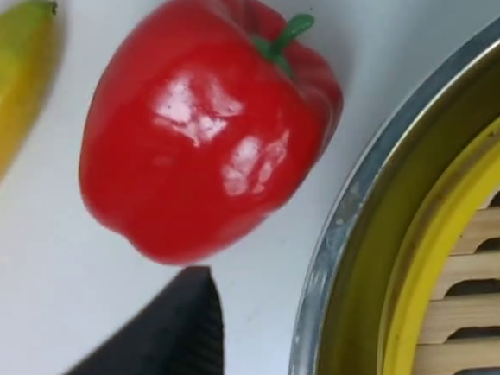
Checking: how far is the red pepper from my camera right now?
A. 43.1 cm B. 82.6 cm C. 11.7 cm D. 22.5 cm
-> D.
From this photo, how wide is the red pepper?
A. 6.8 cm B. 3.4 cm
-> A.
